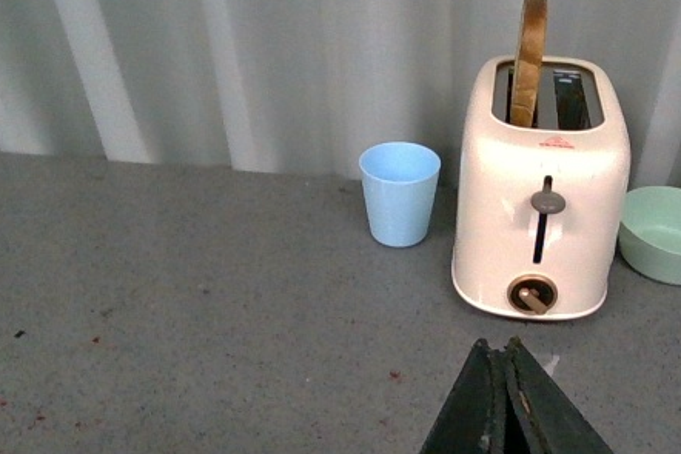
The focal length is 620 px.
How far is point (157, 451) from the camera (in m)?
0.415
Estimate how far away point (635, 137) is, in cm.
65.7
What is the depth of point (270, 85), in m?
0.679
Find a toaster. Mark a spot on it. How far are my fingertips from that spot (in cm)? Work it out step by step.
Where the fingertips would meet: pixel (487, 361), depth ≈ 10.2 cm
Toaster: pixel (543, 183), depth ≈ 44.3 cm
Ahead = object depth - fingertip depth = 44.3 - 10.2 = 34.1 cm
Right of the fingertips ≈ 7.0 cm
Down from the fingertips ≈ -5.6 cm
Distance = sqrt(ahead^2 + right^2 + down^2) = sqrt(34.1^2 + 7.0^2 + (-5.6)^2) = 35.3 cm
